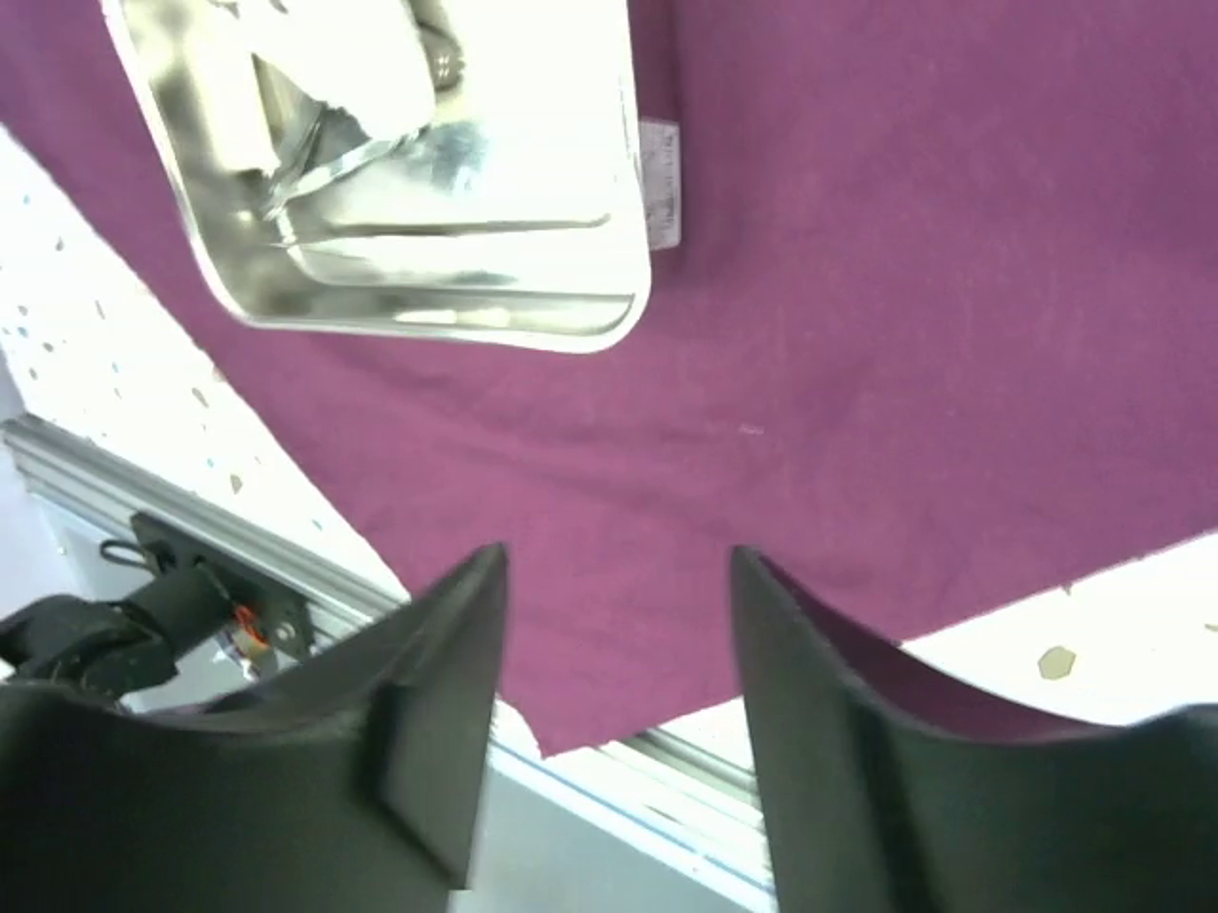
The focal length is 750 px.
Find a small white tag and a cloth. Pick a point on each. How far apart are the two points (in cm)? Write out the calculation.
Small white tag: pixel (661, 181), depth ≈ 24.6 cm
Cloth: pixel (914, 343), depth ≈ 24.9 cm
Gap across the image ≈ 10.0 cm
Depth gap = 24.9 − 24.6 = 0.3 cm
Straight-line distance = √(gap across the image² + depth gap²) = √(10.0² + 0.3²) = 10.0 cm
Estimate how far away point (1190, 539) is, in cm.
23.6
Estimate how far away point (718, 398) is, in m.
0.296
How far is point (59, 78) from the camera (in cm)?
40.1
